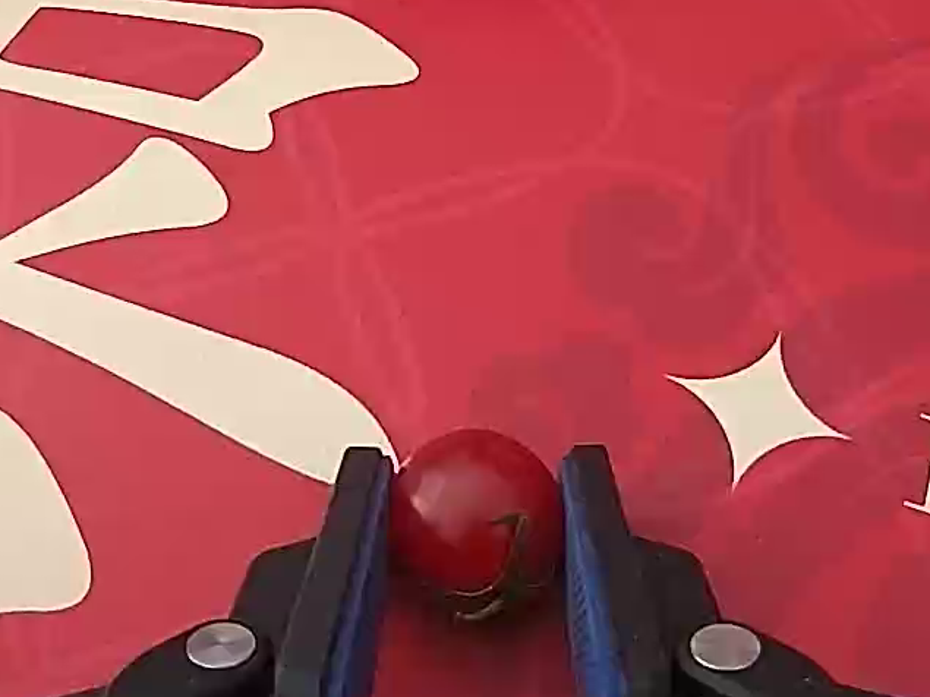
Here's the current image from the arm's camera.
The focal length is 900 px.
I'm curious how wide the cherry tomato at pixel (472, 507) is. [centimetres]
2.4 cm
